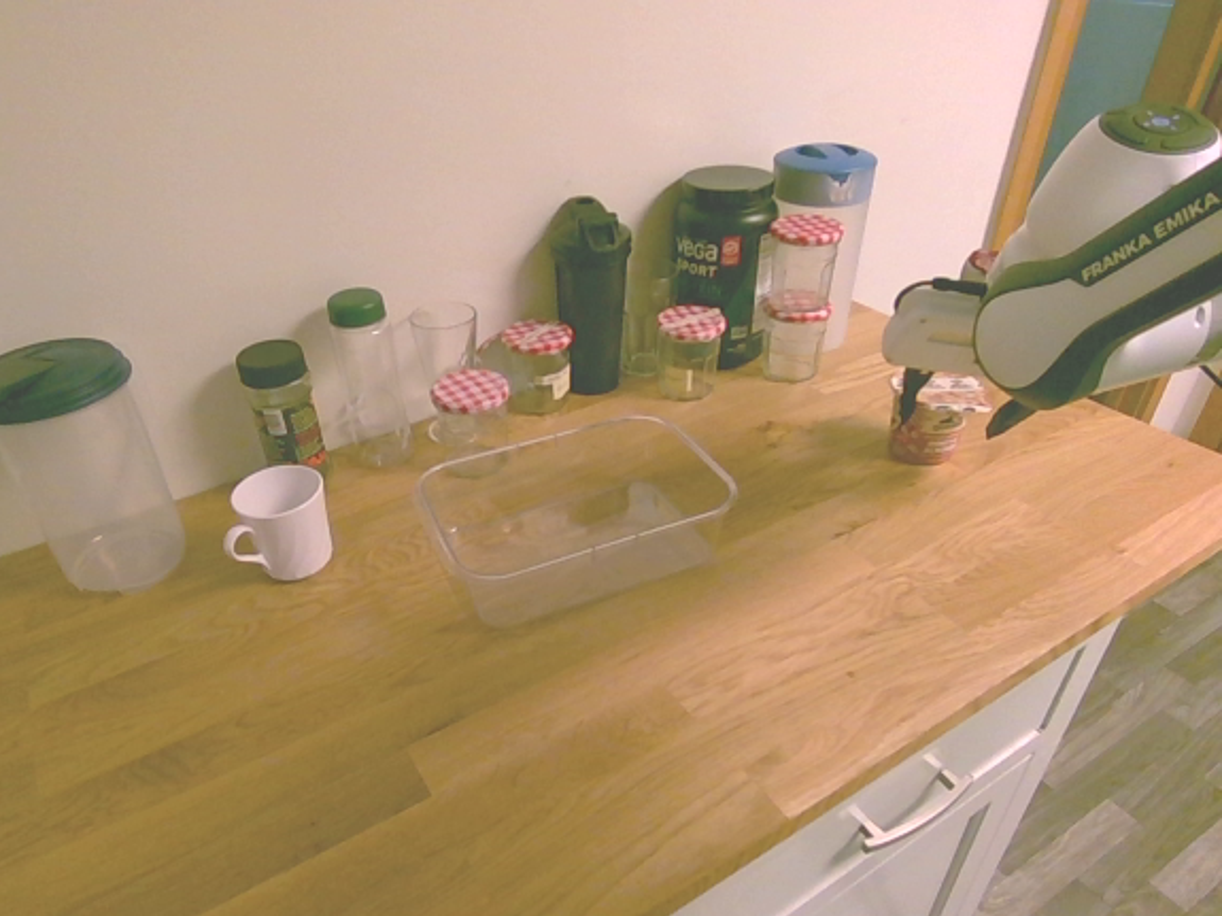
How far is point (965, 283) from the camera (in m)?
0.690
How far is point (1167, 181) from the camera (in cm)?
53.3
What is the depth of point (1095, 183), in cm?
56.0
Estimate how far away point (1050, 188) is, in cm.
59.4
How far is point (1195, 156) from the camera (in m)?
0.527
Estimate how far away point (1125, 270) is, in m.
0.472
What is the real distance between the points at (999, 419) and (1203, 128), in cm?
32.6
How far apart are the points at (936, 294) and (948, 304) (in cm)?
1.4
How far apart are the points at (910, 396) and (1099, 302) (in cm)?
31.9
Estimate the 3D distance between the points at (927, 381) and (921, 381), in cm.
0.5
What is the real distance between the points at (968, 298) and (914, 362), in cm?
7.4
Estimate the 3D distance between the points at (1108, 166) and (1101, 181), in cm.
1.0
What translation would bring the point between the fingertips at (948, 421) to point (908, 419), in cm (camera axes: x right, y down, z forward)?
-4.4, -0.1, -0.8
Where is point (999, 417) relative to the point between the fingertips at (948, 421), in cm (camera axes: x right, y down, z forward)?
3.9, -0.2, -2.3
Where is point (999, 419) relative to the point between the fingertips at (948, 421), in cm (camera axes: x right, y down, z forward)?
3.8, 0.0, -2.4
